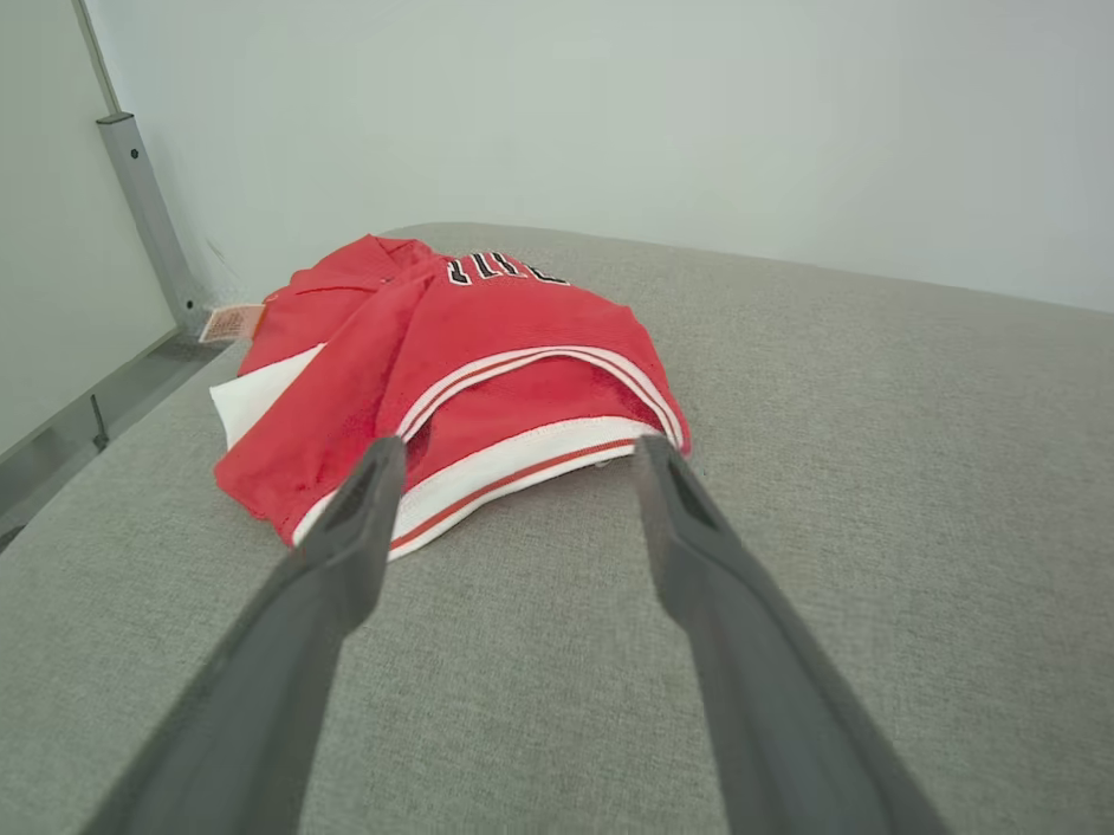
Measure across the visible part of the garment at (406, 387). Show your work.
Actual size ~ 19.4 cm
Edges: (226, 453), (625, 308)
Size in the image = sqrt((625 - 226)**2 + (453 - 308)**2) = 425 px
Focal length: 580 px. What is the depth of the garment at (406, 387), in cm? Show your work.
Depth = focal length * actual size / size in the image = 580 * 19.4 / 425 = 26.5 cm
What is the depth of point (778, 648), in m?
0.063
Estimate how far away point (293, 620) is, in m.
0.069
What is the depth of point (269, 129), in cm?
68.1
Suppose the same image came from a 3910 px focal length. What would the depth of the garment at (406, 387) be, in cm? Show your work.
Depth = focal length * actual size / size in the image = 3910 * 19.4 / 425 = 178.5 cm
